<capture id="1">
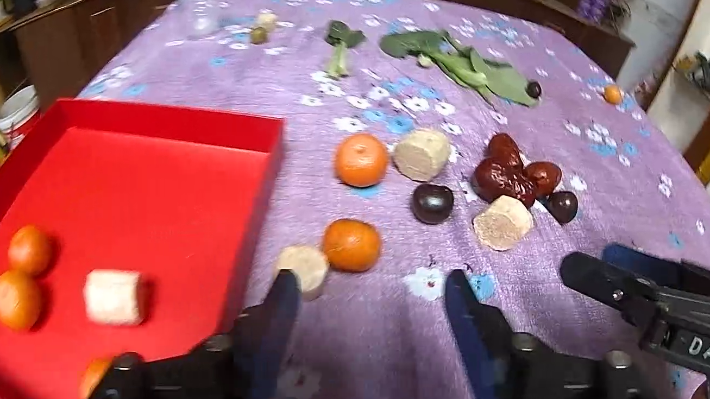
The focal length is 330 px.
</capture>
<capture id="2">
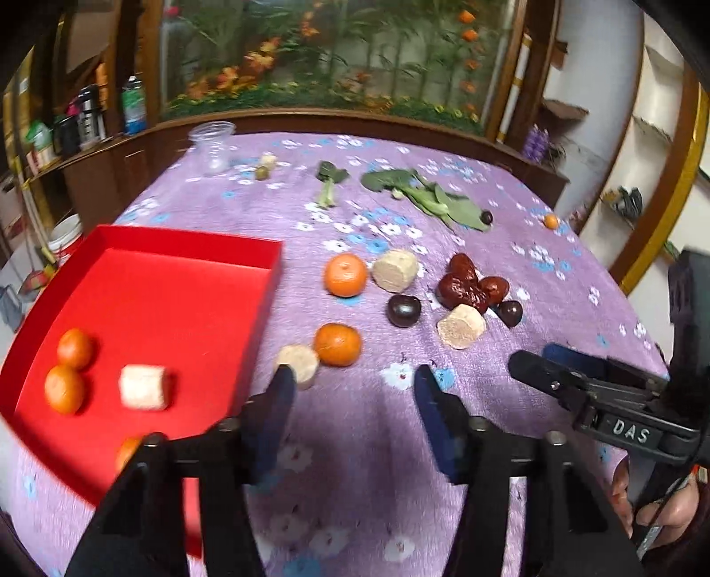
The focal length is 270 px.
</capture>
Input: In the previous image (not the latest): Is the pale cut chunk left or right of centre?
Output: Right
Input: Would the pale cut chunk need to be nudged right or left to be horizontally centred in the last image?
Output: Left
